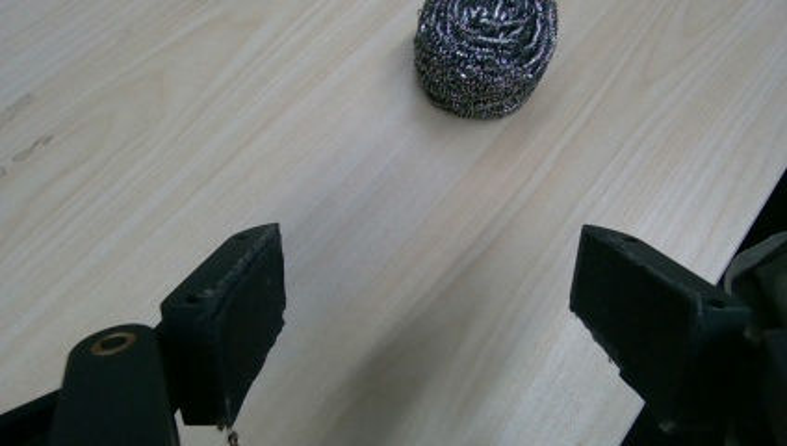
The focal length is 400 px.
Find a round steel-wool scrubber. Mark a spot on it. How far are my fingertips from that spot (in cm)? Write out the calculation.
Where the fingertips would meet: pixel (428, 250), depth ≈ 11.4 cm
Round steel-wool scrubber: pixel (485, 51), depth ≈ 15.2 cm
Forward = object depth − fingertip depth = 15.2 − 11.4 = 3.8 cm
Right of the fingertips ≈ 2.5 cm
Down from the fingertips ≈ -7.2 cm
Total distance = √(forward² + right² + down²) = √(3.8² + 2.5² + (-7.2)²) = 8.5 cm
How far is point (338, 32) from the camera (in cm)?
20.1
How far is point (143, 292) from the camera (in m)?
0.160
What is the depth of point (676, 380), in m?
0.068
